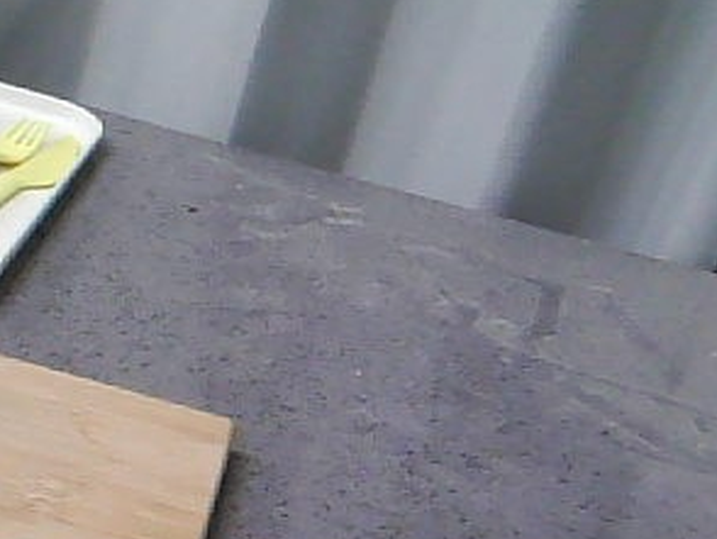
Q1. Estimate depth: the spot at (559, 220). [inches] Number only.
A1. 31.3

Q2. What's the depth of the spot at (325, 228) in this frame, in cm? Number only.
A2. 67.8

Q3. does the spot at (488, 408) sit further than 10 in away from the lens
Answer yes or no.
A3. yes

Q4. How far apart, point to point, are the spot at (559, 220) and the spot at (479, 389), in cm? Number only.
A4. 26.2

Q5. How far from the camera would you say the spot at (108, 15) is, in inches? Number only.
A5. 30.4

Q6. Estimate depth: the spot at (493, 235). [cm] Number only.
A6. 73.9

